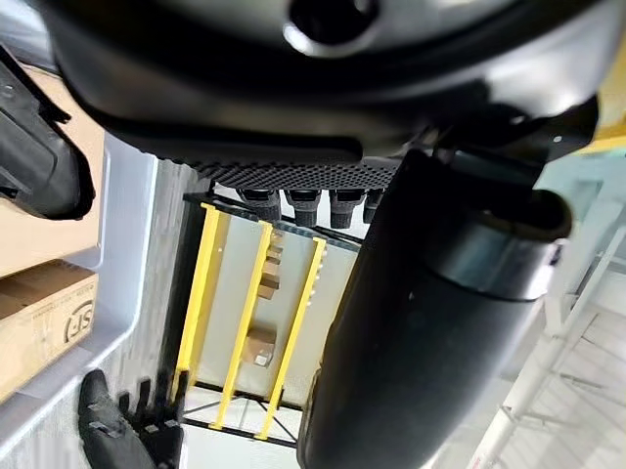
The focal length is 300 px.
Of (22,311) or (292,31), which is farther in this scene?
(22,311)

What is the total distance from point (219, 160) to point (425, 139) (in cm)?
4.5

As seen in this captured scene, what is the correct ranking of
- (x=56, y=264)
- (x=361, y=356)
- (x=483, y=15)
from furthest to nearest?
(x=56, y=264) > (x=361, y=356) > (x=483, y=15)

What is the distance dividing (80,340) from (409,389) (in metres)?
0.78

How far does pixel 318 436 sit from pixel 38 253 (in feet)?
2.14

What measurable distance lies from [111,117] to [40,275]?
67.7 cm

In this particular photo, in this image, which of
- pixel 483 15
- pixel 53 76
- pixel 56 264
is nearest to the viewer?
pixel 483 15

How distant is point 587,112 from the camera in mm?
45

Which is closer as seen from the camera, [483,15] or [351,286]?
[483,15]

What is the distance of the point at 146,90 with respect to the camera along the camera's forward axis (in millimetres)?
48

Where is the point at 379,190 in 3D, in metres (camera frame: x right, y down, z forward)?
(0.024, -0.026, 0.135)

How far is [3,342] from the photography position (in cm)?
43.6

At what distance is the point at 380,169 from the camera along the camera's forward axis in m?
0.07

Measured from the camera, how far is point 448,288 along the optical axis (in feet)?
0.18

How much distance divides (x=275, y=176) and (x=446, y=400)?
0.07 m

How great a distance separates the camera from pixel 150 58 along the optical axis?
43 millimetres

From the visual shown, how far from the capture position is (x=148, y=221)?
0.68m

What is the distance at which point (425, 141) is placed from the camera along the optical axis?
0.05 m

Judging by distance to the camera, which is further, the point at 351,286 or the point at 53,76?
the point at 53,76

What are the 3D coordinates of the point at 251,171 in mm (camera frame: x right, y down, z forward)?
(-20, -20, 79)

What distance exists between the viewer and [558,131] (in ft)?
0.15

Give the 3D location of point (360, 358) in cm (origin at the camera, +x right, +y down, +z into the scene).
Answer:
(0.8, 2.6, 6.8)

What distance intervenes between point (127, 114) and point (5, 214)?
0.59 meters
